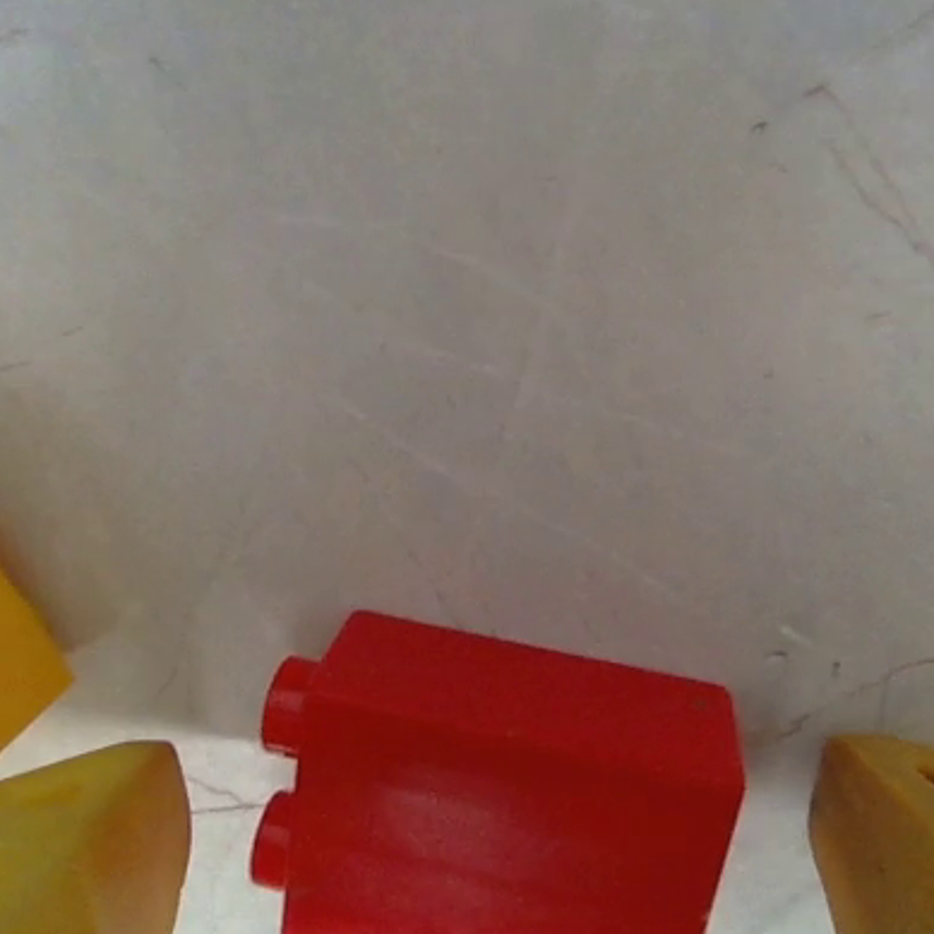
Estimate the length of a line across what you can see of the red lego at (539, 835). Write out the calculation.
Real size ≈ 3.8 cm
Endpoints: (293, 784), (720, 874)
Apparent size = √((720 − 293)² + (874 − 784)²) = 436 px
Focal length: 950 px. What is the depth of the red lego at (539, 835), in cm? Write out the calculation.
Depth = focal length × real size / apparent size = 950 × 3.8 / 436 = 8.3 cm
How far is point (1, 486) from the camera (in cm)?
9.8
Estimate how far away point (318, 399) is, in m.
0.090
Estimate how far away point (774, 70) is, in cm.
7.6
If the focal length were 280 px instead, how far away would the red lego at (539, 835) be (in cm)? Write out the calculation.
Depth = focal length × real size / apparent size = 280 × 3.8 / 436 = 2.4 cm
